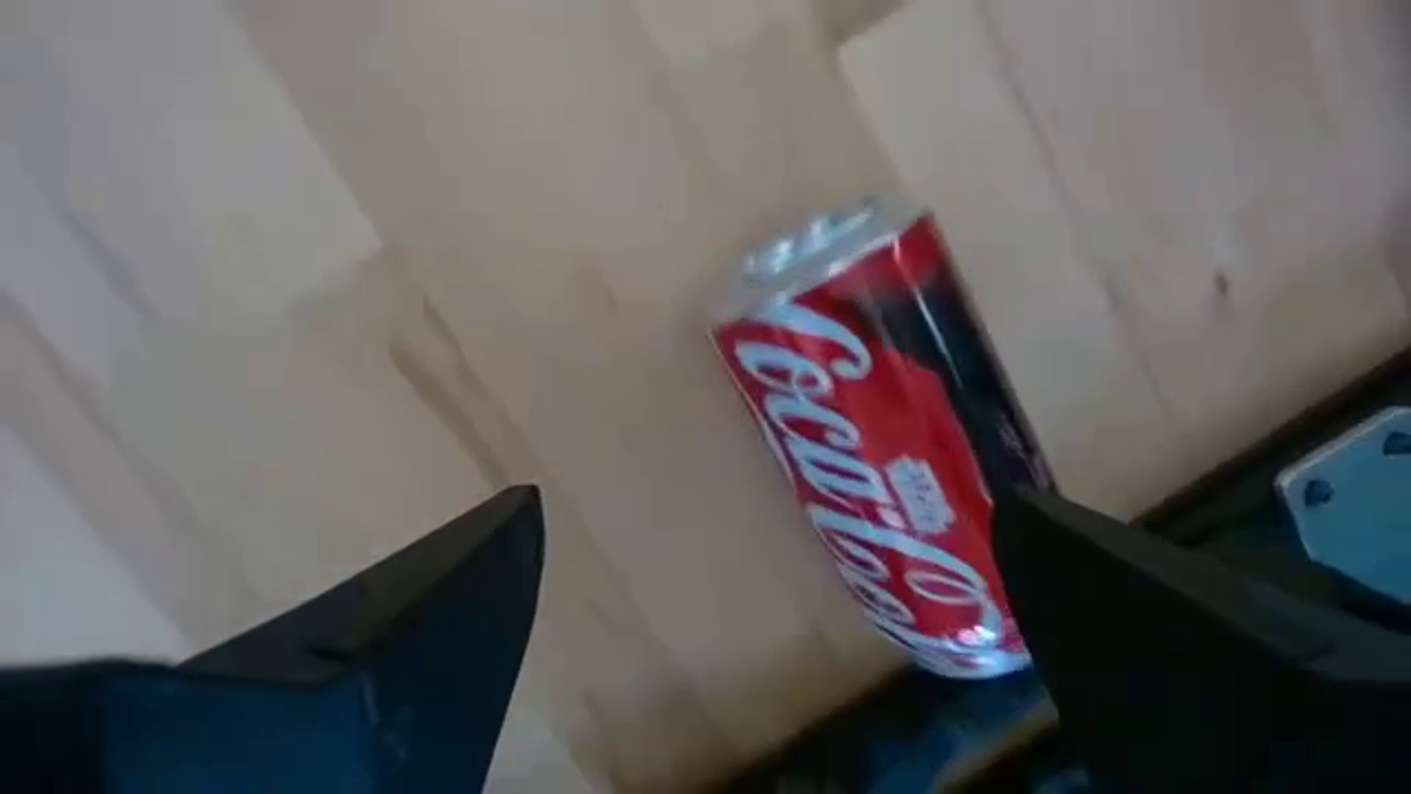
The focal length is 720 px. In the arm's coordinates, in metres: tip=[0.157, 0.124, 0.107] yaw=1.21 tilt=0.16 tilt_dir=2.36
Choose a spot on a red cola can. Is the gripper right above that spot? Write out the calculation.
Red cola can: pixel (885, 497)
Going straight down, the gripper lands at: (713, 383)
Error right in the image: about 0.038 m
Error up in the image: about -0.020 m
Image right, in the arm's axes = (cos(yaw), sin(yaw)) = (cos(1.21), sin(1.21)) = (0.353, 0.936)
Image up, in the arm's axes = (-sin(yaw), cos(yaw)) = (-0.936, 0.353)
Move = error right * image right + error up * image up = 0.038 * (0.353, 0.936) + (-0.020) * (-0.936, 0.353) = (0.032, 0.029) m
Goal = tip + move = (0.157, 0.124) + (0.032, 0.029) = (0.189, 0.153) m
Distance to move = sqrt(0.032^2 + 0.029^2) = 0.043 m
Lined up (within 0.02 m)? 0.043 >= 0.02, so no
